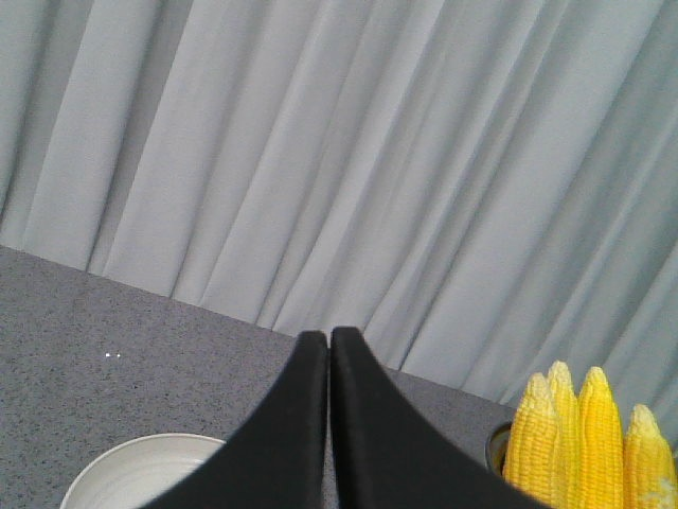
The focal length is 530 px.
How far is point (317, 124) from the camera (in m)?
0.718
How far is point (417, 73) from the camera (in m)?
0.708
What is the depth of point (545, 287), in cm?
83.0
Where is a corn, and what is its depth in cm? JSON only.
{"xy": [599, 413], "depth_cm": 49.2}
